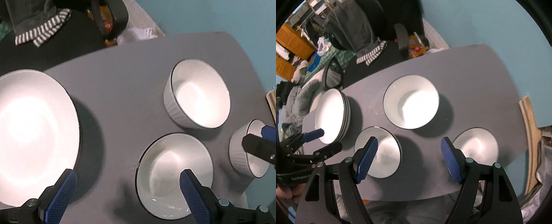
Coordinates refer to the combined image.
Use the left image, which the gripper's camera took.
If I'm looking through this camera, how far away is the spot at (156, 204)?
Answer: About 178 mm
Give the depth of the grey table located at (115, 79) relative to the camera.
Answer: About 244 mm
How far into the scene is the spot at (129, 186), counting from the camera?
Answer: About 204 mm
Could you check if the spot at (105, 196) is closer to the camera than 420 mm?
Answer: Yep
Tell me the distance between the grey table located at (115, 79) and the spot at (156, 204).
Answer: About 194 mm
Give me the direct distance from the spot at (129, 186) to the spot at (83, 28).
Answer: About 571 mm
